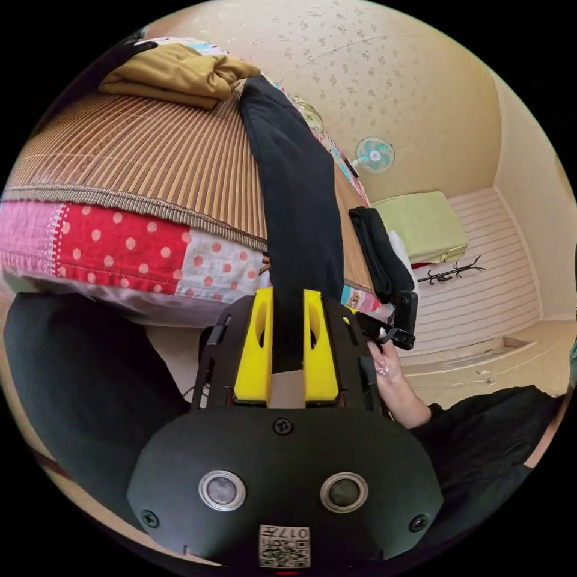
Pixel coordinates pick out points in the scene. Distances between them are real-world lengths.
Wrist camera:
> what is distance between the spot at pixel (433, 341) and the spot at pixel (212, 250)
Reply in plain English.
Straight line: 2.53 m.
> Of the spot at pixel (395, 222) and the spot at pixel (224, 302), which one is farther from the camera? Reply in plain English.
The spot at pixel (395, 222) is deeper.
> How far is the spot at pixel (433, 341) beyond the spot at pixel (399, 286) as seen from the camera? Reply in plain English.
The spot at pixel (433, 341) is 1.16 m farther back.
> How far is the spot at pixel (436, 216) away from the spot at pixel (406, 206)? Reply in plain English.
roughly 0.40 m
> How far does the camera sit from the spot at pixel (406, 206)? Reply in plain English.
It's about 1.63 m away.
